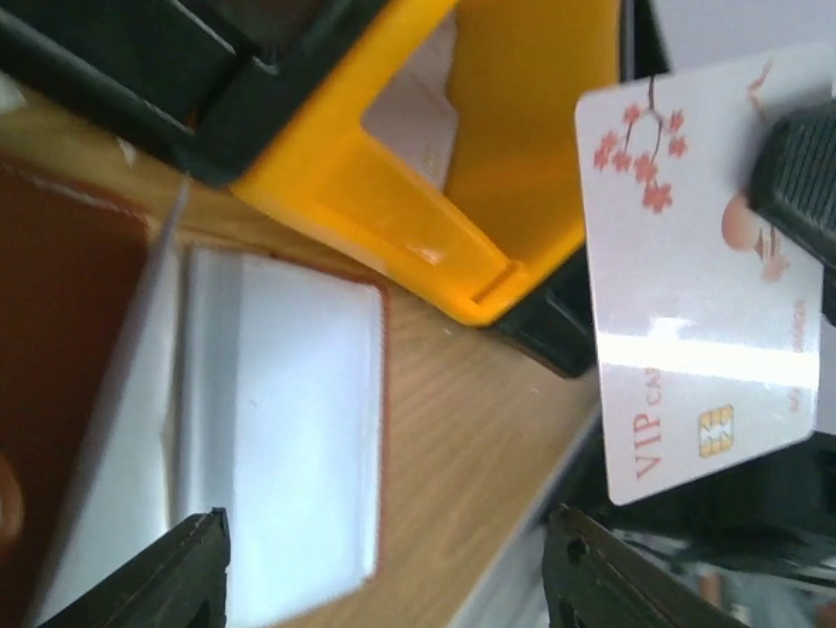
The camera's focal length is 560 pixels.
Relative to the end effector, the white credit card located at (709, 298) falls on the right.
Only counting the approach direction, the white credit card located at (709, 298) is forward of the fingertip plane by 1.3 inches.
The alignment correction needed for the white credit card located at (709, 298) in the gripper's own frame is 2.6 inches right and 1.3 inches up.
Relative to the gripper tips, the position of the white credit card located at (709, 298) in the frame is higher.
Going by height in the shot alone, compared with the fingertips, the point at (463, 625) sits lower.
